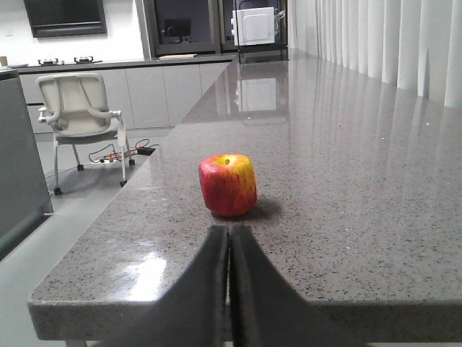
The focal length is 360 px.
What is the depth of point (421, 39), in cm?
102.4
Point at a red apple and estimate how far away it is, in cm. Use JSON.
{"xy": [228, 182], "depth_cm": 39.2}
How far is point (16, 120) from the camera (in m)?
2.137
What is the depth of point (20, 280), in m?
1.740
